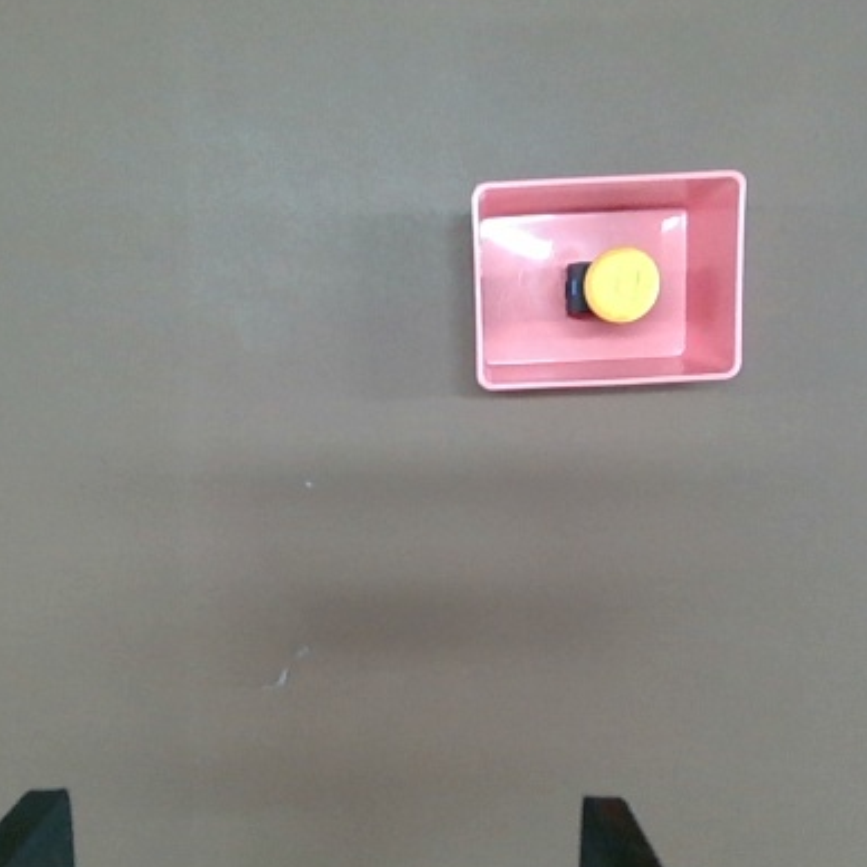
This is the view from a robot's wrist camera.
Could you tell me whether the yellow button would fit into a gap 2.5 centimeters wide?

Nope

